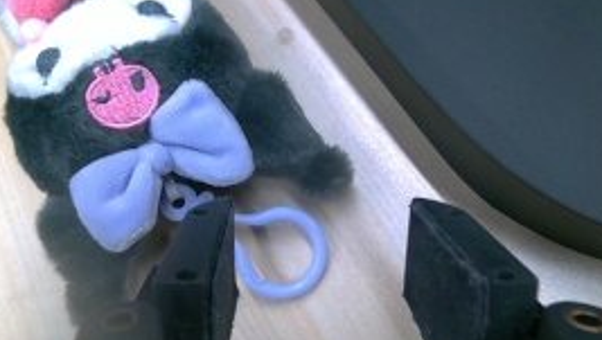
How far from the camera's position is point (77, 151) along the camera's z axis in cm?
13.1

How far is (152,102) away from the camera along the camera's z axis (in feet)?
0.44

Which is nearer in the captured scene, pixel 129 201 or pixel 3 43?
pixel 129 201

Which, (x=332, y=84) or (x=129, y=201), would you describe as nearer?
(x=129, y=201)

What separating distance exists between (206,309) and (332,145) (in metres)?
0.10

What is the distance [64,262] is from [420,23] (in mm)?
134

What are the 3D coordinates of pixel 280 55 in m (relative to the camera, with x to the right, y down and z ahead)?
(-0.007, -0.040, 0.173)

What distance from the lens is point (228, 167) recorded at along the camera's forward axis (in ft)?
0.43

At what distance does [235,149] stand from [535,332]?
0.281ft

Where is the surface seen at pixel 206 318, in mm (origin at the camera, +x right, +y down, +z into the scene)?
(-14, 22, 72)

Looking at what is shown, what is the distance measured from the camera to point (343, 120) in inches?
6.36

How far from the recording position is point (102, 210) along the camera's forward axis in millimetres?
125

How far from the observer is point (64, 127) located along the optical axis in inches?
5.12

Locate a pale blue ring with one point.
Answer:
[321, 260]

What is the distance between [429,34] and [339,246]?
74mm

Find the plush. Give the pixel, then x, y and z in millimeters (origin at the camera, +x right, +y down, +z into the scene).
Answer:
(140, 106), at (-44, -17, 133)

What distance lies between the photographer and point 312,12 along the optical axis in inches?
6.92

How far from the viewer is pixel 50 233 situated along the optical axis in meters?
0.14

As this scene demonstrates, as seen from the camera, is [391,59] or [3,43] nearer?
[391,59]
